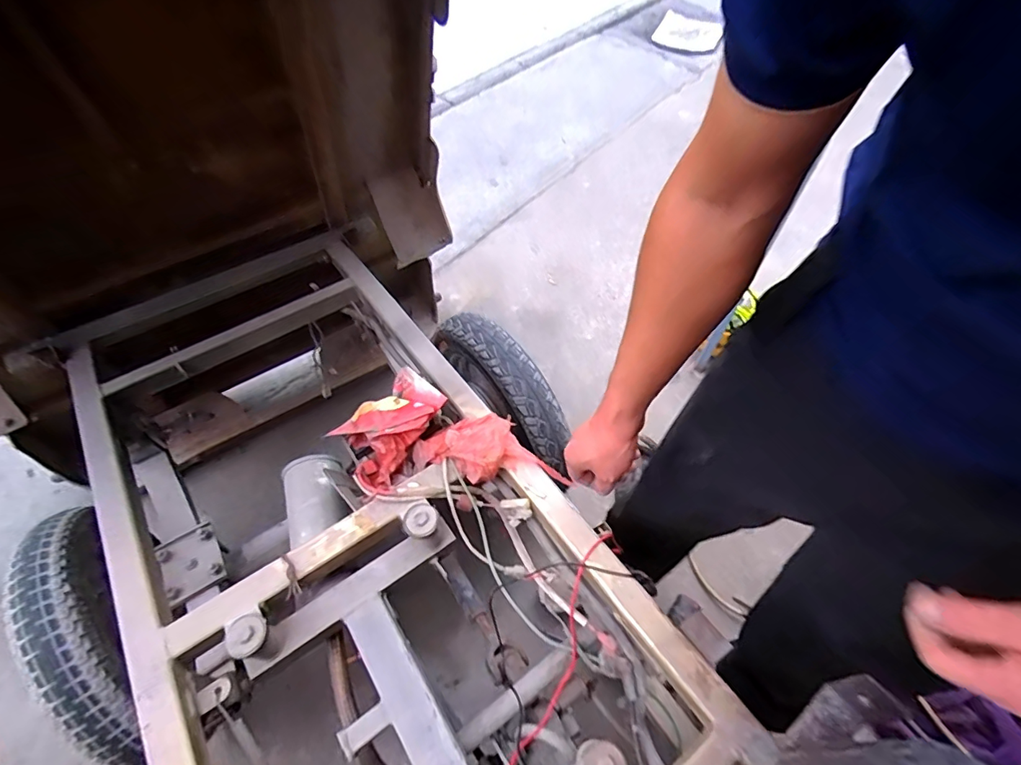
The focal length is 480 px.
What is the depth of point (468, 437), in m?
0.662
